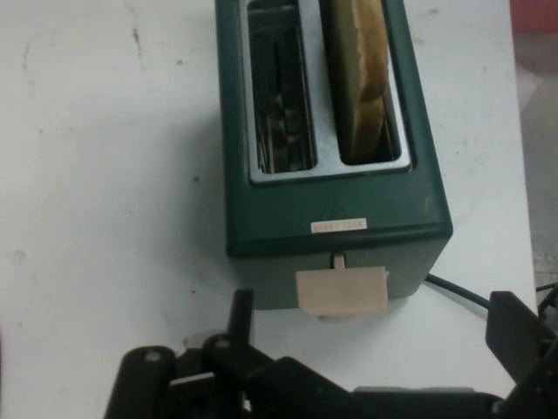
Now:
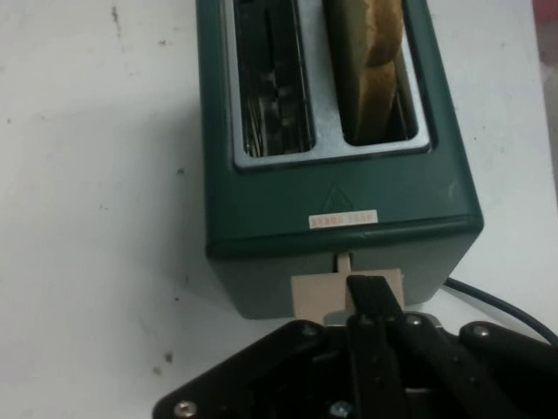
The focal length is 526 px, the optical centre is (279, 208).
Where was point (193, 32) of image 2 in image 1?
[206, 53]
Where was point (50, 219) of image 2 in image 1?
[80, 220]
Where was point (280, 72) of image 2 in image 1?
[286, 95]
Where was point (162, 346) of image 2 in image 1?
[181, 332]
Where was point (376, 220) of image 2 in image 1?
[365, 226]
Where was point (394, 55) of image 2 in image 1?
[382, 93]
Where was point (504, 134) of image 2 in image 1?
[482, 149]
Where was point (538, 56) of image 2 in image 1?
[515, 77]
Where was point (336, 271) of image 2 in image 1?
[332, 267]
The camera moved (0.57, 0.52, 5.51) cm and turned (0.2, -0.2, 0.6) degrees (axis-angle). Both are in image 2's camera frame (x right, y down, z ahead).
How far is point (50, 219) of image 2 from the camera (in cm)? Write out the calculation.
In image 1: (80, 220)
Lens distortion: small
With the camera's turn undone = (80, 220) rotated by (-0.2, 0.2, -0.6) degrees = (82, 224)
Parallax in x = 82 − 50 = 32 px
Pixels from centre = 82 − 279 = -197 px
Depth = (focal length × move right − pixels from centre × move ahead) ÷ parallax = (526 × 0.57 − (-197) × 5.51) ÷ 32 = (299.82 − (-1085.47)) ÷ 32 = 1385.29 ÷ 32 = 43.3 cm
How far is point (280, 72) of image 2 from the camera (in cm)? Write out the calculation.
In image 1: (286, 95)
Lens distortion: small
With the camera's turn undone = (286, 95) rotated by (-0.2, 0.2, -0.6) degrees = (287, 97)
Parallax in y = 97 − 72 = 25 px
Pixels from centre = 97 − 208 = -111 px
Depth = (focal length × move down − pixels from centre × move ahead) ÷ parallax = (526 × 0.52 − (-111) × 5.51) ÷ 25 = (273.52 − (-611.61)) ÷ 25 = 885.13 ÷ 25 = 35.4 cm
